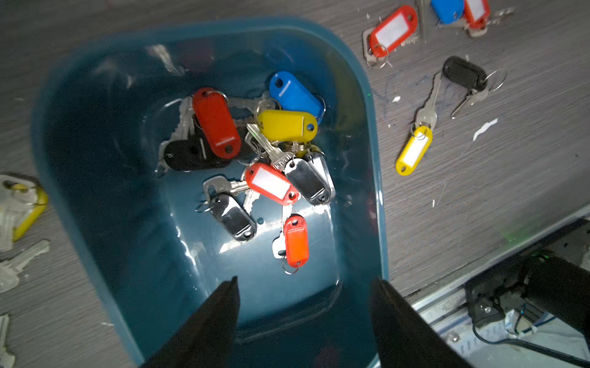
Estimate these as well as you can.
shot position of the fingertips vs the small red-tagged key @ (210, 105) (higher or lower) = lower
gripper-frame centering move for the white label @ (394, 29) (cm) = right: 8.0, then up: 11.4
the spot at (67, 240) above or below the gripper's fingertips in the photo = above
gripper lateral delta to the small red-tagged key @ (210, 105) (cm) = left: 6.3
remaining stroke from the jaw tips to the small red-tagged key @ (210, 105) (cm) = 8.8
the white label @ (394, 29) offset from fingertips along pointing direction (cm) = 14.6
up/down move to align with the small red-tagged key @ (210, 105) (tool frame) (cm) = up: 6.5
